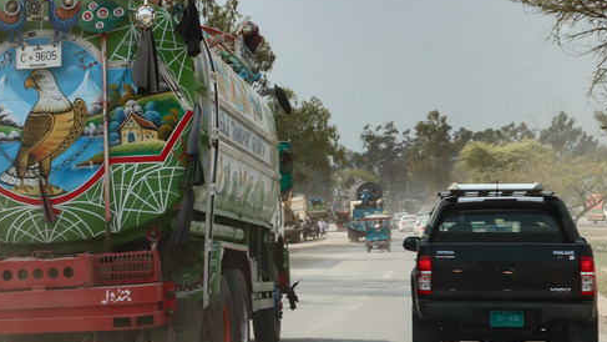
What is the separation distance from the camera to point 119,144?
9.36 metres

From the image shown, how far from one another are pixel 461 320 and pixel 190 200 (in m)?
3.18

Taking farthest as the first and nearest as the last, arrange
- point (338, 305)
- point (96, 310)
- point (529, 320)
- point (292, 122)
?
point (292, 122) > point (338, 305) > point (529, 320) > point (96, 310)

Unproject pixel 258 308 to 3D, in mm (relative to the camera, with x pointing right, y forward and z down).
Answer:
(-525, 13110, 1600)

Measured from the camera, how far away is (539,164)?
81065 millimetres

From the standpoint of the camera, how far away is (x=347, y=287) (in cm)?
2718

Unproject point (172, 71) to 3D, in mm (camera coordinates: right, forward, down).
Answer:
(-1115, 9474, -844)

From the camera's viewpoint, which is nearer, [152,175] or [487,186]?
[152,175]

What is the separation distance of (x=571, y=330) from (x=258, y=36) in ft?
17.3

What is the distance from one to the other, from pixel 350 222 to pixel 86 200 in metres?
56.9

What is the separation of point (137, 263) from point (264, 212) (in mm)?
4679

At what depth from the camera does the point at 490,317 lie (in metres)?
11.0

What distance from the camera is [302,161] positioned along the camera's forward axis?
62738 mm

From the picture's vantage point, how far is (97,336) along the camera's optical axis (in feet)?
31.1

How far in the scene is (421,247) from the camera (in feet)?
37.6

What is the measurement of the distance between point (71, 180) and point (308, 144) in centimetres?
5339

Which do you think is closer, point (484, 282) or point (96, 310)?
point (96, 310)

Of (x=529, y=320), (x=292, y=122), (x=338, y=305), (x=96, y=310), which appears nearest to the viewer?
(x=96, y=310)

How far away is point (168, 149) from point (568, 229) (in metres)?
4.44

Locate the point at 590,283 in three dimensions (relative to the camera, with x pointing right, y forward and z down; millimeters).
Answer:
(2720, 10977, 1068)

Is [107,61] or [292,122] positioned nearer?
[107,61]

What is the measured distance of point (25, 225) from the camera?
9.43 m

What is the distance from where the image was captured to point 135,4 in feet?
31.1
